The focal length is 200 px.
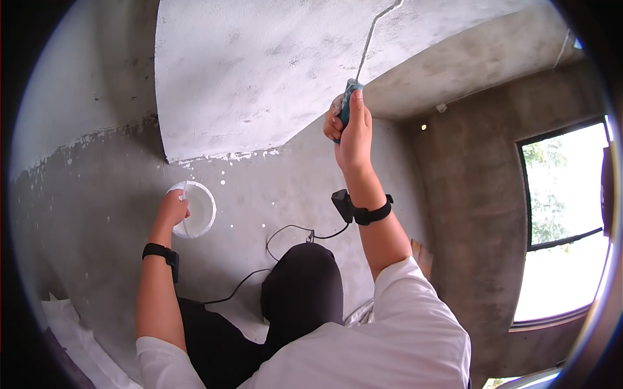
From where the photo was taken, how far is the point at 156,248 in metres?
0.275

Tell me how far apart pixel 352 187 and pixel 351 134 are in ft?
0.329

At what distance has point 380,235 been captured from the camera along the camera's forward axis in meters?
0.352

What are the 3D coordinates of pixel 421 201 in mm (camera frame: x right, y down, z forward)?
(972, 79, 1597)

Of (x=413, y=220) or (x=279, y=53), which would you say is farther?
(x=413, y=220)

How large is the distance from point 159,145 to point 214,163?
245 millimetres

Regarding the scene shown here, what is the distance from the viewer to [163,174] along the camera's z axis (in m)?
0.577

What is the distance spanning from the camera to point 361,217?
354 mm

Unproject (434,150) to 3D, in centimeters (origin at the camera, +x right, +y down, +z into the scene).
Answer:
(106.5, -36.7, 148.8)

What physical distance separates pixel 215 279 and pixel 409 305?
651mm

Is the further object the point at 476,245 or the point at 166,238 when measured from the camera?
the point at 476,245

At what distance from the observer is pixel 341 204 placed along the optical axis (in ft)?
1.257

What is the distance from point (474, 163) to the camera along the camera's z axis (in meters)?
1.162

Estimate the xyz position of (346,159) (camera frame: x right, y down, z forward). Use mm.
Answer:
(52, -51, 297)

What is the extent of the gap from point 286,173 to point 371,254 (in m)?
0.605

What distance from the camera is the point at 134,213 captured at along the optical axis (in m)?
0.501

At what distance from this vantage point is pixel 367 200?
33.1 cm

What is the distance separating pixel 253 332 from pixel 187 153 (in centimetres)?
71.7

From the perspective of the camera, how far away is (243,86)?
0.355 metres

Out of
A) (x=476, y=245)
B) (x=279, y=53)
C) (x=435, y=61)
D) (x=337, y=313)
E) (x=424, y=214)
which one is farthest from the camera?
(x=424, y=214)

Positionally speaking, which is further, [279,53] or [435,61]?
[435,61]

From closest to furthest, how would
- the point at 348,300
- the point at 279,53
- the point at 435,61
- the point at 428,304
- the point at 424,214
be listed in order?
the point at 428,304, the point at 279,53, the point at 435,61, the point at 348,300, the point at 424,214

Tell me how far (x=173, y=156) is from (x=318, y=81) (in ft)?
1.718
